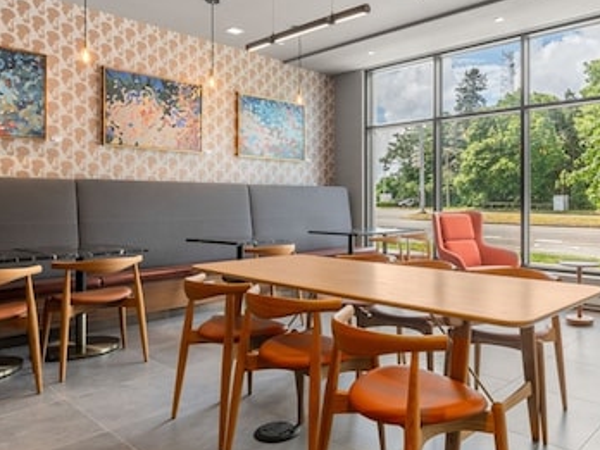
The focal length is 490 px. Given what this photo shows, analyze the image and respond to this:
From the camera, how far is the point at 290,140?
7.63 m

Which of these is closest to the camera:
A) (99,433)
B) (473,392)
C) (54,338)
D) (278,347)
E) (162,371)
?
(473,392)

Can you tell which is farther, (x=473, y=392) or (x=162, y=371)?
(x=162, y=371)

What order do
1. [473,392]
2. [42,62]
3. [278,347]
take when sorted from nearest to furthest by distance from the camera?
[473,392]
[278,347]
[42,62]

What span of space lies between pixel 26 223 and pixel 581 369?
5.07 meters

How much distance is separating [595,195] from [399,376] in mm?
4612

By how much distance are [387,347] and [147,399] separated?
2.21 m

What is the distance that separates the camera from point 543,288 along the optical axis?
2.17 m

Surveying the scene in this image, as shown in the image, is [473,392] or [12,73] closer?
[473,392]

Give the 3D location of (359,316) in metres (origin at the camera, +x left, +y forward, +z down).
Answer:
(-0.36, 2.89, 0.53)

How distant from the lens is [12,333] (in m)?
4.76

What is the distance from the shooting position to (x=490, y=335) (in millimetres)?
2580

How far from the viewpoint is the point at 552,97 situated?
219 inches

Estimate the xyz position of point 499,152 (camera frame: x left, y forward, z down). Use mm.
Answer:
(-2704, 6254, -979)

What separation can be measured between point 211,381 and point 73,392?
2.79 feet

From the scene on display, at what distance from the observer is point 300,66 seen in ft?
25.7

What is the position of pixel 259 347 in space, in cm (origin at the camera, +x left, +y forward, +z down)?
(18, 274, 64)

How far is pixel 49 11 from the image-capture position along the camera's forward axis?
5642mm

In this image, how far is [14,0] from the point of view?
17.9 ft

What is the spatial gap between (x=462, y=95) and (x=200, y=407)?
17.5ft

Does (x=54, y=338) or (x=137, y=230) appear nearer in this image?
(x=54, y=338)

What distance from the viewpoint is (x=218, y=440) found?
273cm

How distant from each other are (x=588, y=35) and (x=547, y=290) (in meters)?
4.62
